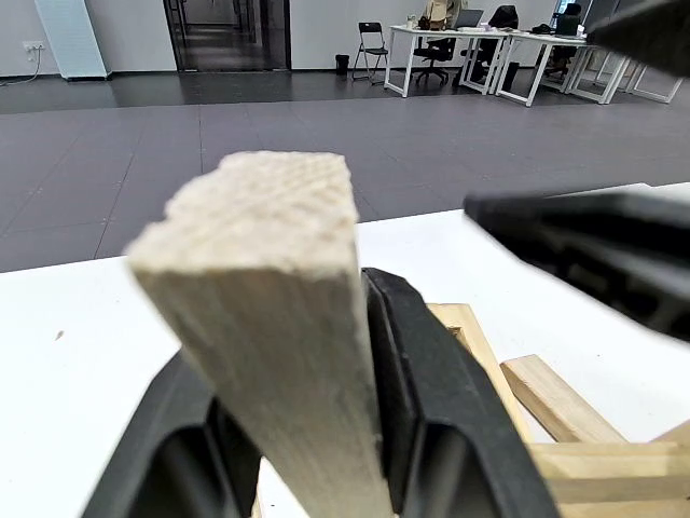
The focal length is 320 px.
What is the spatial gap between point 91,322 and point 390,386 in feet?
1.096

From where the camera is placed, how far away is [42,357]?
270 millimetres

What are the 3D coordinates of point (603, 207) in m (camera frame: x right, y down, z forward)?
(0.082, -0.019, 0.101)

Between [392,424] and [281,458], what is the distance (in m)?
0.026

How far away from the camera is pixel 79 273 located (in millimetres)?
345

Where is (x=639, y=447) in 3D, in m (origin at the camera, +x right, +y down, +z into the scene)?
(0.169, 0.100, 0.181)

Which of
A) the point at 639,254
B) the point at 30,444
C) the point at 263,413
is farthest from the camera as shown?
the point at 30,444

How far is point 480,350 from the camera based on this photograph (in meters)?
0.252

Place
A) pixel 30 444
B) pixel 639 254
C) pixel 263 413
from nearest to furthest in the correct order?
pixel 263 413, pixel 639 254, pixel 30 444

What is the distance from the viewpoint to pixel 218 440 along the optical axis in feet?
0.195

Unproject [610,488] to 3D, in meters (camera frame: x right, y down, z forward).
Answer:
(0.146, 0.117, 0.173)

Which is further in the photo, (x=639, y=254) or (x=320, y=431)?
(x=639, y=254)

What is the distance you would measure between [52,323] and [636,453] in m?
0.443

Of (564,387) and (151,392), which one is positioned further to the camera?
(564,387)

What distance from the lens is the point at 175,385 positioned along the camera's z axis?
6.2cm

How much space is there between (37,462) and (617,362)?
45.7 cm

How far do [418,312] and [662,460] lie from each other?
21.1 centimetres

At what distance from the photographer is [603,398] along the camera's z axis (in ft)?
0.876

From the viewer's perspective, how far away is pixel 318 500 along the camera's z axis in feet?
0.275

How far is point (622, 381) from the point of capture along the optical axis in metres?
0.279

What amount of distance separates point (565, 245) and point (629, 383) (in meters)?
0.270

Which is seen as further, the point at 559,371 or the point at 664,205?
the point at 559,371

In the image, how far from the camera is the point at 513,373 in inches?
10.48
